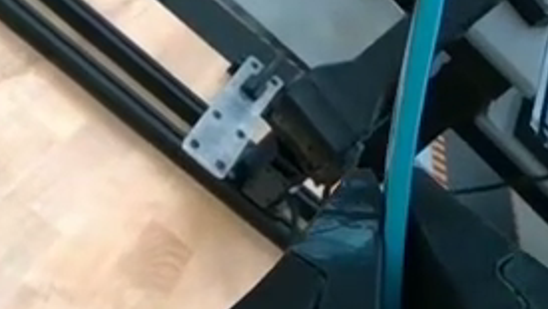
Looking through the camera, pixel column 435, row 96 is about 0.939 m away.
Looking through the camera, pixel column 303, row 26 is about 2.529 m away.
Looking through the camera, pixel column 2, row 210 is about 0.476 m away.
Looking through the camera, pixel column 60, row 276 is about 0.474 m away.
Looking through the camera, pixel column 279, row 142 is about 0.587 m away.
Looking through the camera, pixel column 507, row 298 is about 0.063 m away.
